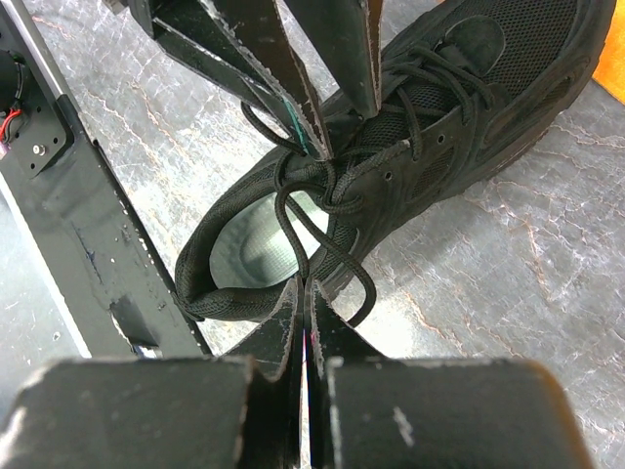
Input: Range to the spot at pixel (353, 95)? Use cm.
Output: I'd say 16.2cm.
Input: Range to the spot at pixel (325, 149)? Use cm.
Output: I'd say 15.3cm.
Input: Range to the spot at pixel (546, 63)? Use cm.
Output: I'd say 17.9cm.
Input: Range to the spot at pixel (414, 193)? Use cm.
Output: I'd say 18.1cm.
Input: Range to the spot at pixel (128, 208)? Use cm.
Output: I'd say 35.1cm.
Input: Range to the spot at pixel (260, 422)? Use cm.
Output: I'd say 4.4cm.
